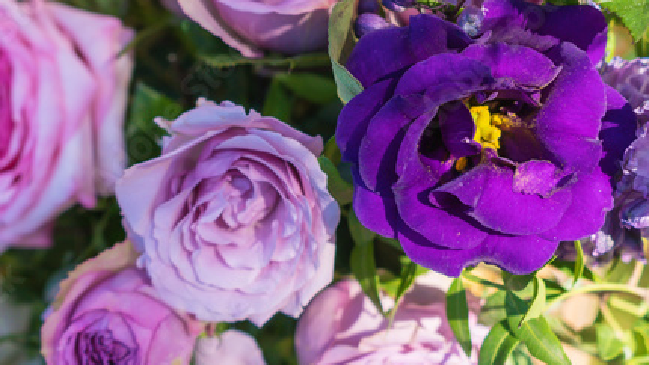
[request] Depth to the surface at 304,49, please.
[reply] 30.4cm
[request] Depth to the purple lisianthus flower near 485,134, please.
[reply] 24.7cm
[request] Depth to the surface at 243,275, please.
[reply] 27.3cm
